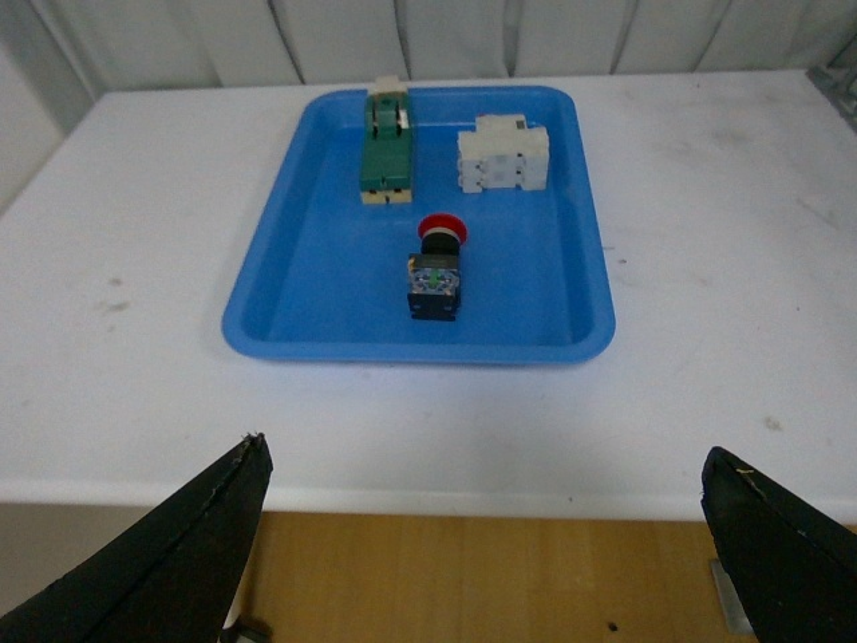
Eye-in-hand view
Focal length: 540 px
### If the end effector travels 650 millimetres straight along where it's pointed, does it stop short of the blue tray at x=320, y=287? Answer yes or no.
No.

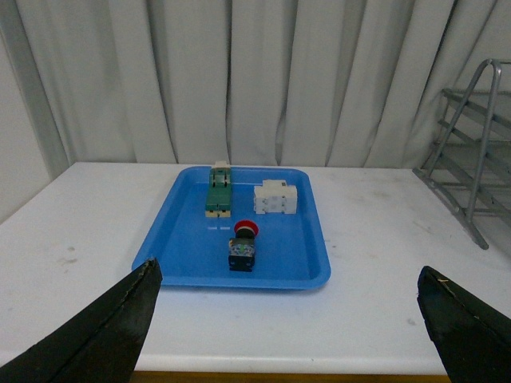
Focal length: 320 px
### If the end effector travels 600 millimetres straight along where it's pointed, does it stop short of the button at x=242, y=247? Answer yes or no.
No.

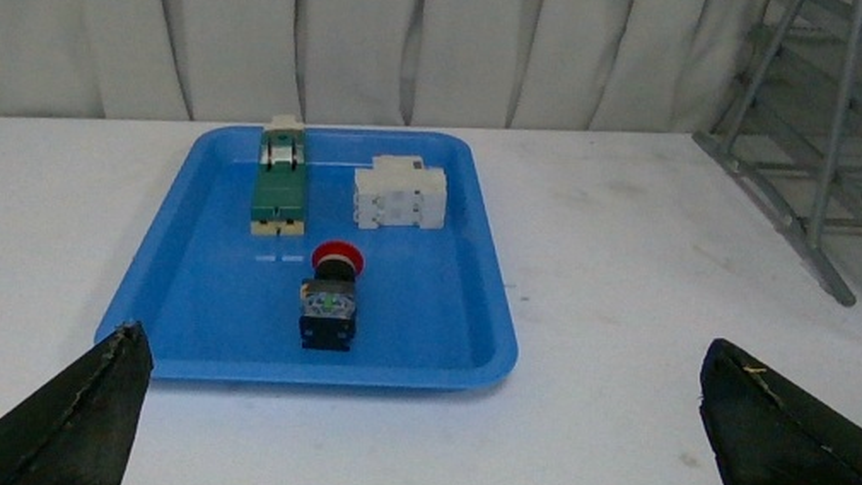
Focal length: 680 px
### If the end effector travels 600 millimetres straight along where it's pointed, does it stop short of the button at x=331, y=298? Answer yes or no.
No.

